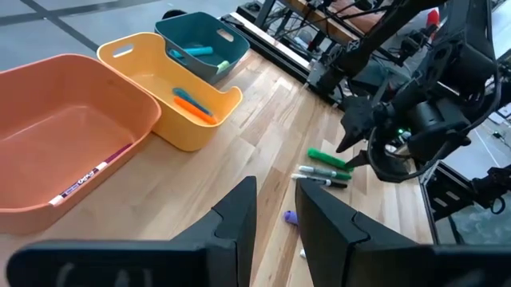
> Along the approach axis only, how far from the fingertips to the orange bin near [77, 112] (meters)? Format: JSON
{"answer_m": 0.26}
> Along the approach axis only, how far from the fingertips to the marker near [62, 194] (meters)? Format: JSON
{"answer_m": 0.12}
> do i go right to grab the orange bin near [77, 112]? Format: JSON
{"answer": false}
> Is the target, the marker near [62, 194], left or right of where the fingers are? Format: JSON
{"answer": "left"}
